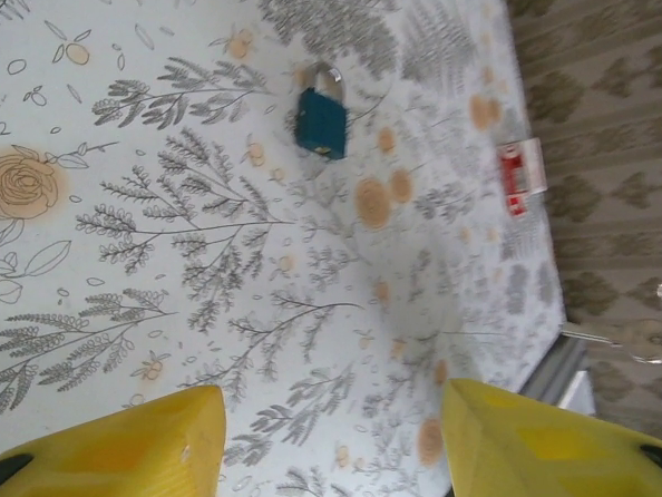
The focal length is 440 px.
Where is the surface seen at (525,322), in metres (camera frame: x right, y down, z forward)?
(0.229, 0.087, 0.512)

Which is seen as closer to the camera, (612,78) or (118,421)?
(118,421)

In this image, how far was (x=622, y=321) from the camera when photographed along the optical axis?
60.3 centimetres

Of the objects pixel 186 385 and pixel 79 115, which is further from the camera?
pixel 186 385

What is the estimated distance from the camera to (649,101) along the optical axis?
51.6cm

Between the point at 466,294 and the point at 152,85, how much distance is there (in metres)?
0.325

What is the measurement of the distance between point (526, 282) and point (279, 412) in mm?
379

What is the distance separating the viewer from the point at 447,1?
43.5 centimetres

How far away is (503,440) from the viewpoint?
6.6cm

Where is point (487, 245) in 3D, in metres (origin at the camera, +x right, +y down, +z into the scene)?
(0.164, -0.003, 0.456)

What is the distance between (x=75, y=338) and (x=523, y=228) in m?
0.488

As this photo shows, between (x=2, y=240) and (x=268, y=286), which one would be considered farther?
(x=268, y=286)

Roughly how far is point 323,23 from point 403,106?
0.100m

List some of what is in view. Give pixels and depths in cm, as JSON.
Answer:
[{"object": "small blue padlock", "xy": [322, 116], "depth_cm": 27.9}]

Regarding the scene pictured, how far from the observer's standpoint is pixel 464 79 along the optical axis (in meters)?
0.446

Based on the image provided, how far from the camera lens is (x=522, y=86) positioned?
604 millimetres

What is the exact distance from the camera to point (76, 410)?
18.1 centimetres

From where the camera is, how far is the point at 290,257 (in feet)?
0.880
